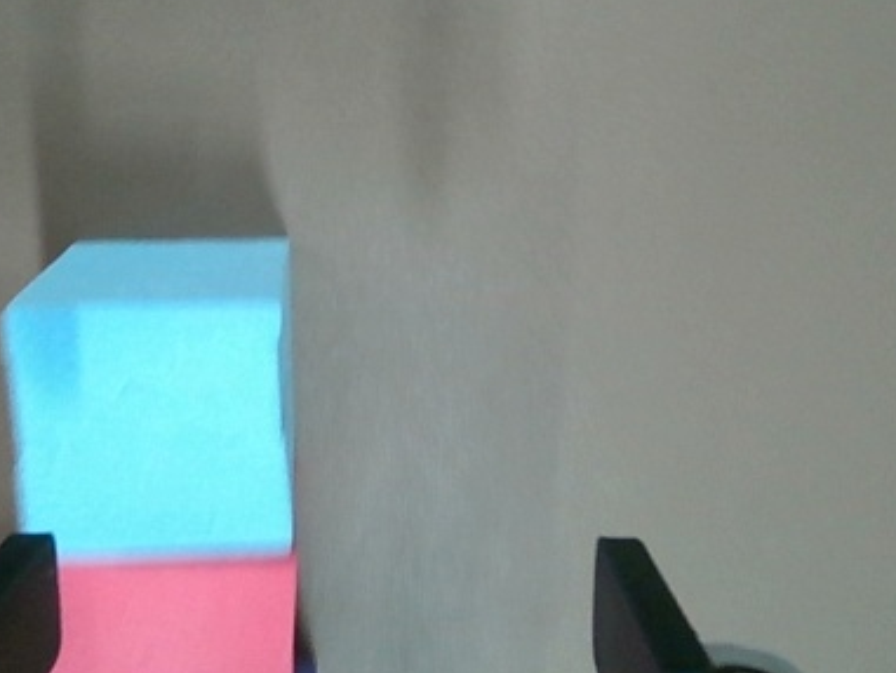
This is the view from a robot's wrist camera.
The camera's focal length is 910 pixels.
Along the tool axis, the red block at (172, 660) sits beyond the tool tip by 3.7 cm.
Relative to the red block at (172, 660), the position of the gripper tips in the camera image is higher.
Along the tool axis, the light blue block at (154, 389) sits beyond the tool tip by 2.7 cm.
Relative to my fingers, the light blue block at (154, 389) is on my left.
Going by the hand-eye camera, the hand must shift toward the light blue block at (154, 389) up.
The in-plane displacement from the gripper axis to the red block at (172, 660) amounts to 3.7 cm left and 3.5 cm down.
